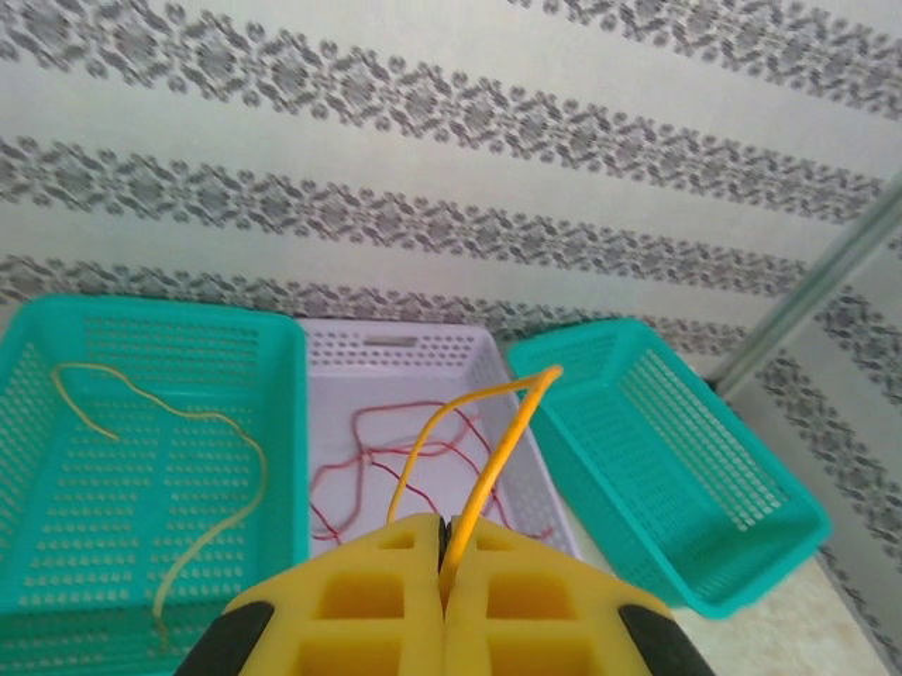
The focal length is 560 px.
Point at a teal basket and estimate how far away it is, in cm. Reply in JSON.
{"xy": [684, 500], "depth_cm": 71.6}
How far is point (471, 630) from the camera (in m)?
0.060
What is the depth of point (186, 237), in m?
0.571
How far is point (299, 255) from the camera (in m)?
0.615
